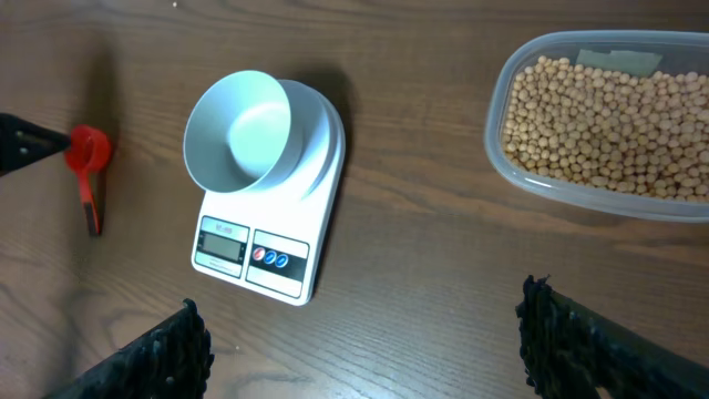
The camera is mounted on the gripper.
Query: Is the white scale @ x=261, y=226 positioned to the left or right of the gripper in this frame?
Result: Left.
Query: Tell me the distance from the viewpoint to the white scale. A rough figure will do.
Result: ~371 millimetres.
